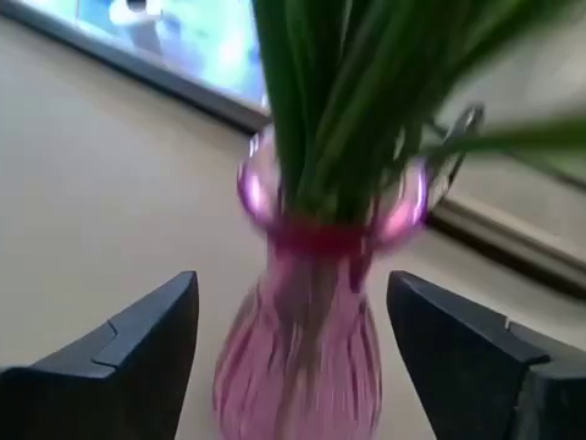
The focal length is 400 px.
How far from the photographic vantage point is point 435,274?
24.6 cm

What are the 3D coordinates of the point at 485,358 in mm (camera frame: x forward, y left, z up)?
(70, -33, -24)

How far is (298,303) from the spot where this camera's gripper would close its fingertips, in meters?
0.01

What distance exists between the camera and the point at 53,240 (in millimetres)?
241

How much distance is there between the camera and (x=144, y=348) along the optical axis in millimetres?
64

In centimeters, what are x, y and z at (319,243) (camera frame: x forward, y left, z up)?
(10.3, -0.7, -0.6)

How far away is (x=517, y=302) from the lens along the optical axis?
0.775 feet

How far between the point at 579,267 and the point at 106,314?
0.888 feet

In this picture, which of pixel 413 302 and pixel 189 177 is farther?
pixel 189 177

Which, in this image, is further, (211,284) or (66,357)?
(211,284)

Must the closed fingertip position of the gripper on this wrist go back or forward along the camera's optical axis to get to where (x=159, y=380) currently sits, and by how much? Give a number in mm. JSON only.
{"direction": "back", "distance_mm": 38}

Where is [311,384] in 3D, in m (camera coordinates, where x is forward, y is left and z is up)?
(0.140, -0.006, -0.058)

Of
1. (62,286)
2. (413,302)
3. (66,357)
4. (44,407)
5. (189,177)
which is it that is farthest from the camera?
(189,177)

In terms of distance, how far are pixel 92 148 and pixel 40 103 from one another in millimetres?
88

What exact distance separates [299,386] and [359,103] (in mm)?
101

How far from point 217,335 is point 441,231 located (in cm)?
15.4

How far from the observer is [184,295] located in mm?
87

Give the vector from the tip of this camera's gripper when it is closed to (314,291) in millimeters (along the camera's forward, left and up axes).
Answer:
(5, -3, -2)

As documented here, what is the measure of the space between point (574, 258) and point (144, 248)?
25.6 centimetres

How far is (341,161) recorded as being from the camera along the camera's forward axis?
0.298 ft

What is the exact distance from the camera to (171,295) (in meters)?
0.09

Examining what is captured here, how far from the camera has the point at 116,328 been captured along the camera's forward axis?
0.07m

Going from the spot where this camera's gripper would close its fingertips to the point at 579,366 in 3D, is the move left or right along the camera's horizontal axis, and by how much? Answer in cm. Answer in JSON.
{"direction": "right", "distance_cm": 4.1}

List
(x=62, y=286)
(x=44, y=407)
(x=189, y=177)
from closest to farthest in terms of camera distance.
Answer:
(x=44, y=407) < (x=62, y=286) < (x=189, y=177)

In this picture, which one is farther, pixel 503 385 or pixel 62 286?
pixel 62 286

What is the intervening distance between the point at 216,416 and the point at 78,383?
0.16 m

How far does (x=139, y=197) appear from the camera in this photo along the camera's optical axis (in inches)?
10.62
